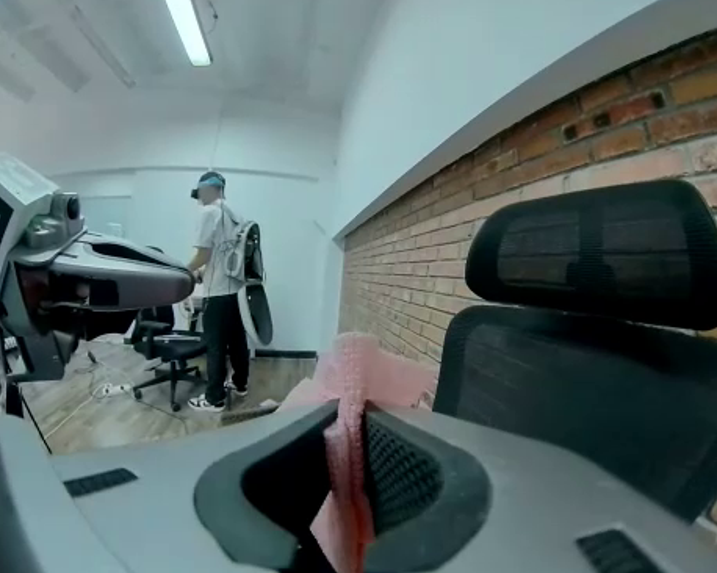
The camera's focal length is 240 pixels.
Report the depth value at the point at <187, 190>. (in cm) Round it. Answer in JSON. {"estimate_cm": 220}
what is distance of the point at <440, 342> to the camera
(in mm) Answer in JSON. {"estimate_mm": 776}
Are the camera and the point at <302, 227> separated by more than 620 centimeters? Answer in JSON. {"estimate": false}
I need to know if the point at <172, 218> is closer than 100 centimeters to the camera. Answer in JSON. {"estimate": false}
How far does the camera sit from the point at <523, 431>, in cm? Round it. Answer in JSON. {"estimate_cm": 29}
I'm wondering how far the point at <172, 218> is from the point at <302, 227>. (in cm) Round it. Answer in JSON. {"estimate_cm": 154}
